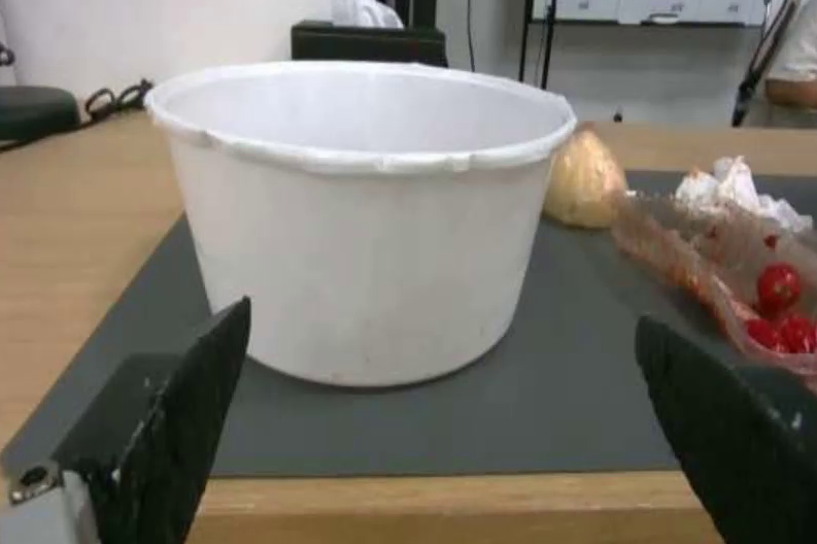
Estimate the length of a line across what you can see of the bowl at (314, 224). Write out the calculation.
Real size ~ 17.0 cm
Edge pixels: (189, 224), (537, 224)
Size in the image = 537 - 189 = 348 px
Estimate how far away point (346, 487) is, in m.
0.21
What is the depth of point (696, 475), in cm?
10.3
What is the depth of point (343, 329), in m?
0.23
